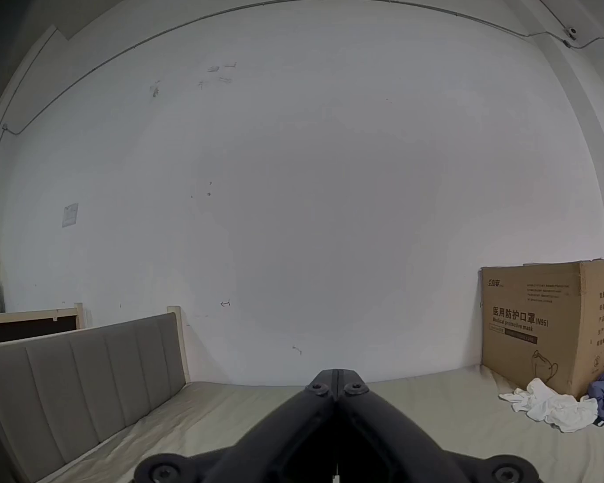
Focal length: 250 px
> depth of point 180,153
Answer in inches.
approximately 51.2 inches
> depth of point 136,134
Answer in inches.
approximately 54.5 inches
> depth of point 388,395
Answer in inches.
approximately 32.0 inches
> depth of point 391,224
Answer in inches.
approximately 43.3 inches
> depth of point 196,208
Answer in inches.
approximately 48.4 inches
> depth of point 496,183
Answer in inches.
approximately 41.6 inches
